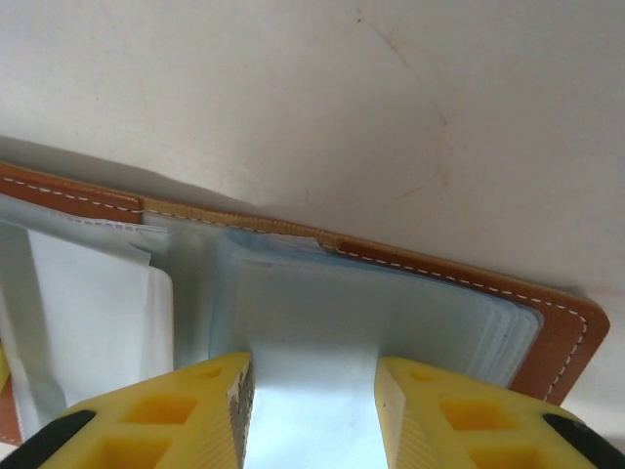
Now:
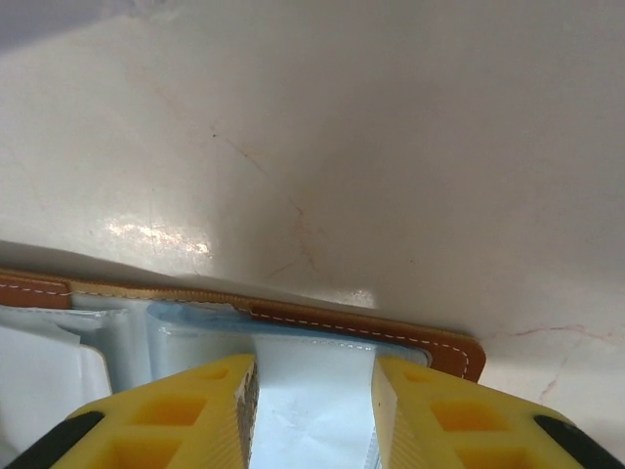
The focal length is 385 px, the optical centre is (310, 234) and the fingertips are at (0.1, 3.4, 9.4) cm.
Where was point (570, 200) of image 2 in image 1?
out of view
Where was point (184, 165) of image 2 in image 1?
[315, 58]
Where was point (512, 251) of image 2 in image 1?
out of view
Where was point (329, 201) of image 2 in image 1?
[483, 109]
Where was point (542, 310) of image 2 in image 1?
out of view
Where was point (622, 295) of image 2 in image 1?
out of view
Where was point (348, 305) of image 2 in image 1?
[463, 248]
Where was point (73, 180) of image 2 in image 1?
[185, 74]
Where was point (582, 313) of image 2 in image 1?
out of view
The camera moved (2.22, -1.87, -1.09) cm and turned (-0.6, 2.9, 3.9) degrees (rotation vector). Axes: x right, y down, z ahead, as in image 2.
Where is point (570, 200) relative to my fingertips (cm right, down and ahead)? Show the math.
In image 1: out of view, so can't triangulate
Depth ≈ 7.8 cm
Right of the camera = (x - centre x) × depth / focal length = (570 - 310) × 7.8 / 385 = 5.3 cm
Down from the camera = (y - centre y) × depth / focal length = (200 - 234) × 7.8 / 385 = -0.7 cm
Offset = (right, down, depth) - fingertips = (5.3, -0.7, 7.8) - (0.1, 3.4, 9.4) = (5.2, -4.1, -1.6) cm
Is that point where the fingertips would close? no
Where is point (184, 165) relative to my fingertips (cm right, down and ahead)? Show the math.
In image 1: (315, 58)
Lens distortion: small
Without the rotation = (315, 58) rotated by (0.6, -2.9, -3.9) degrees = (283, 54)
Parallax in y = 54 - 165 = -111 px
Pixels from centre = 54 - 234 = -180 px
Depth = (focal length × move down - pixels from centre × move ahead) / parallax = (385 × (-1.87) - (-180) × (-1.09)) / (-111) = (-719.95 - 196.2) / (-111) = -916.15 / (-111) = 8.3 cm
Right of the camera = (x - centre x) × depth / focal length = (184 - 310) × 8.3 / 385 = -2.7 cm
Down from the camera = (y - centre y) × depth / focal length = (165 - 234) × 8.3 / 385 = -1.5 cm
Offset = (right, down, depth) - fingertips = (-2.7, -1.5, 8.3) - (0.1, 3.4, 9.4) = (-2.8, -4.9, -1.1) cm
Is that point where the fingertips would close? no
